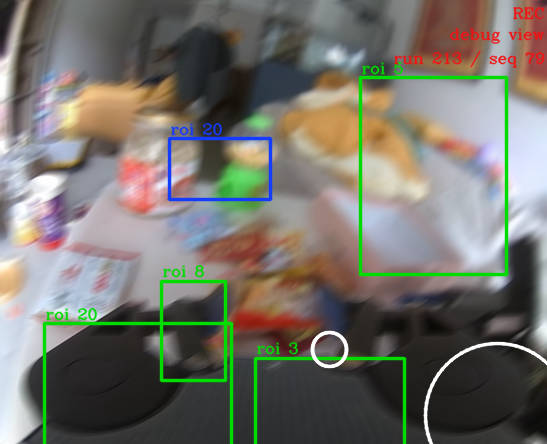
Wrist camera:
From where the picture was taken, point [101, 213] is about 30 cm away.
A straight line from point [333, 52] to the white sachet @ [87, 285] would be 191 cm long.
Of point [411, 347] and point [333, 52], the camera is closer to point [411, 347].
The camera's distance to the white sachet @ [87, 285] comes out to 18 cm.
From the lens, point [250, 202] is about 42 cm away.
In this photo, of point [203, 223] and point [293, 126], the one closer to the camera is point [203, 223].
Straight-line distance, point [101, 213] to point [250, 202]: 24 cm.
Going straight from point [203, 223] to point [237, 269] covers 8 cm.
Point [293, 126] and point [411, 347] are 122 cm apart.
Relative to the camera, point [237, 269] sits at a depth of 28 cm.
